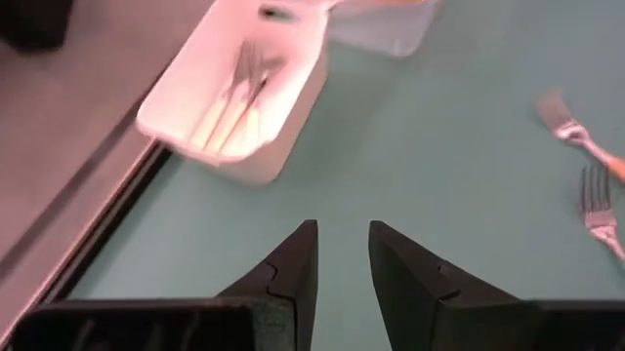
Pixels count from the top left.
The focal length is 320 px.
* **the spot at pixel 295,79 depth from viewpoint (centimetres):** 38.8
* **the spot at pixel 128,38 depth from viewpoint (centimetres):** 176.8
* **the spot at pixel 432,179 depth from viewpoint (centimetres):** 31.7
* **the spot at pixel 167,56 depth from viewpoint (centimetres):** 166.9
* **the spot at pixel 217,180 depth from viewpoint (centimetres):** 35.4
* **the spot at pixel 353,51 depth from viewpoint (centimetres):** 40.0
